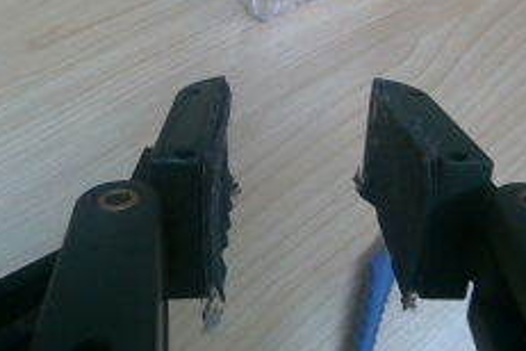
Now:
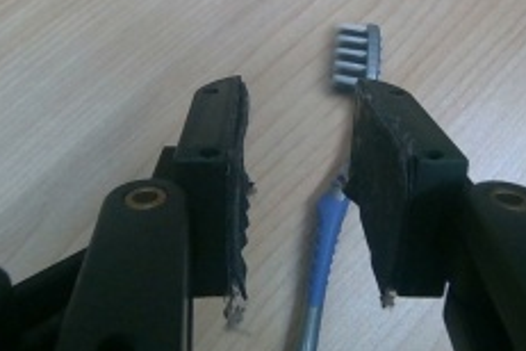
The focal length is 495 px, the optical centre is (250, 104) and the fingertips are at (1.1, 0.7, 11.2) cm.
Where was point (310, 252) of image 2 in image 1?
[359, 308]
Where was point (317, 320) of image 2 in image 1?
out of view
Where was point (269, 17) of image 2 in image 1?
[336, 86]
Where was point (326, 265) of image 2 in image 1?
[376, 323]
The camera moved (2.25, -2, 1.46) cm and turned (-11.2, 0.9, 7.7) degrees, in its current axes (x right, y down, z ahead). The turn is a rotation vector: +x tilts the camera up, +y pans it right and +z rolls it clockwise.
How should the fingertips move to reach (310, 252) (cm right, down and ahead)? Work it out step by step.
In image 1: (359, 308)
Lens distortion: small
With the camera's turn undone = (359, 308) rotated by (11.2, -0.9, -7.7) degrees = (364, 187)
Disparity in y = 187 - 252 = -65 px
Pixels from centre = 187 - 104 = 83 px
Depth = (focal length * move down - pixels from centre * move ahead) / disparity = (495 * (-2) - 83 * 1.46) / (-65) = (-990 - 121.18) / (-65) = -1111.18 / (-65) = 17.1 cm
Right of the camera = (x - centre x) * depth / focal length = (310 - 250) * 17.1 / 495 = 2.1 cm
Down from the camera = (y - centre y) * depth / focal length = (252 - 104) * 17.1 / 495 = 5.1 cm
From the fingertips = (right, down, depth) - fingertips = (2.1, 5.1, 17.1) - (1.1, 0.7, 11.2) = (1.0, 4.4, 5.9) cm
Is that point where the fingertips would close? no
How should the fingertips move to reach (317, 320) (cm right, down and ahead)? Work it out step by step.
In image 1: out of view, so can't triangulate
Depth ≈ 16.6 cm
Right of the camera = (x - centre x) * depth / focal length = (317 - 250) * 16.6 / 495 = 2.2 cm
Down from the camera = (y - centre y) * depth / focal length = (320 - 104) * 16.6 / 495 = 7.2 cm
From the fingertips = (right, down, depth) - fingertips = (2.2, 7.2, 16.6) - (1.1, 0.7, 11.2) = (1.1, 6.5, 5.4) cm
Is that point where the fingertips would close? no
